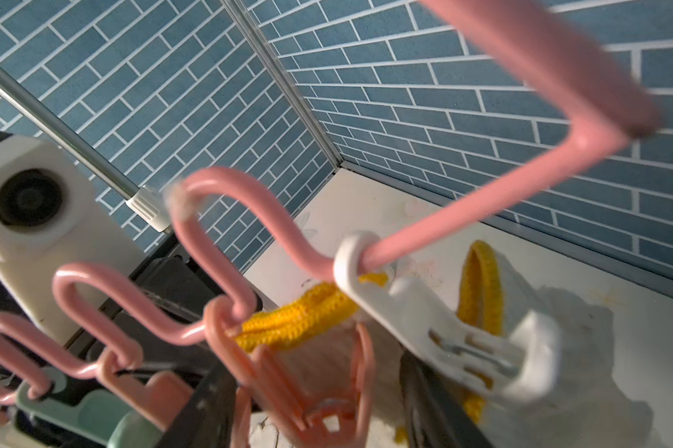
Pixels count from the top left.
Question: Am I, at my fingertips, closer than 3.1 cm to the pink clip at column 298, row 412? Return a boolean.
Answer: true

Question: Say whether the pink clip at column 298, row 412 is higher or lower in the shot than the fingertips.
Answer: lower

